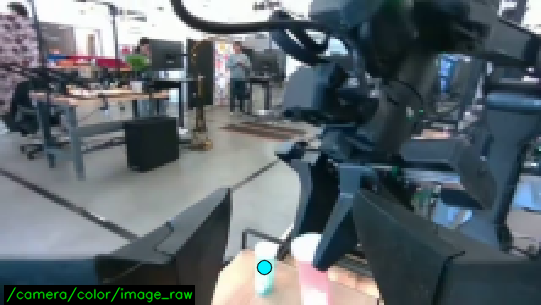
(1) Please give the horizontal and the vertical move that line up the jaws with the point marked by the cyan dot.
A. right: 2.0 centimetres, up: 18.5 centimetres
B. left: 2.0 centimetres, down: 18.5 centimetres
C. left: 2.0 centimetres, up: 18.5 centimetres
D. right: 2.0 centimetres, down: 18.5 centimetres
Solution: B
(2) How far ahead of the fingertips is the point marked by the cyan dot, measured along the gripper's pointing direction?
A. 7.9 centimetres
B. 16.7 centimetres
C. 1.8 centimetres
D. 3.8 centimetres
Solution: B
